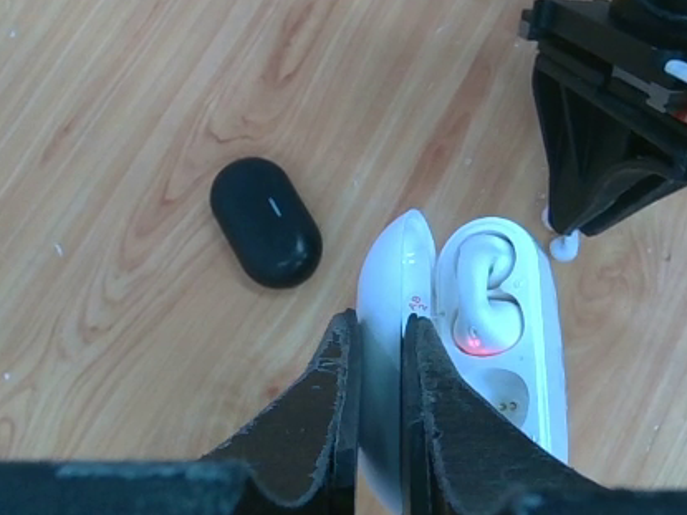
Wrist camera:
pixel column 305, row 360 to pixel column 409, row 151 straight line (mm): 115
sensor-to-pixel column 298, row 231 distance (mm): 331
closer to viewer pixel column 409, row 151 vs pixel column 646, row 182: pixel column 646, row 182
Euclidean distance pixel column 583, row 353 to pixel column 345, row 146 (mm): 153
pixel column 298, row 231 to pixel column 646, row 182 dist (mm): 151
